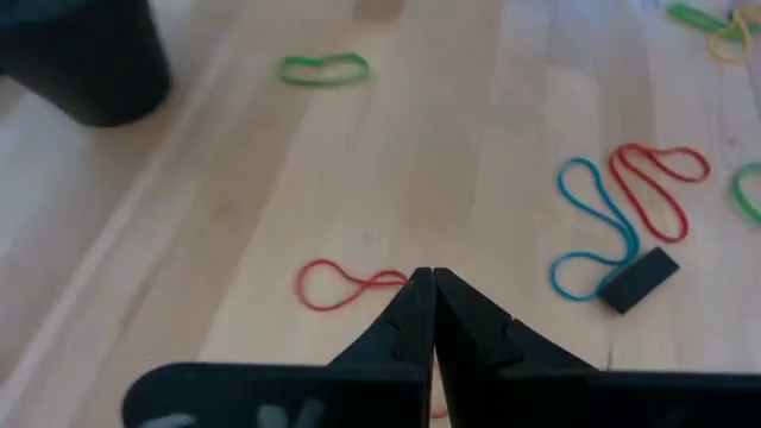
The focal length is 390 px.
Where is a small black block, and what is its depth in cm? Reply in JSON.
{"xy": [627, 289], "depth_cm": 24.6}
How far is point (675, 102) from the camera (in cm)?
33.6
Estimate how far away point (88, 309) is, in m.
0.23
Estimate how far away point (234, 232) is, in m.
0.26
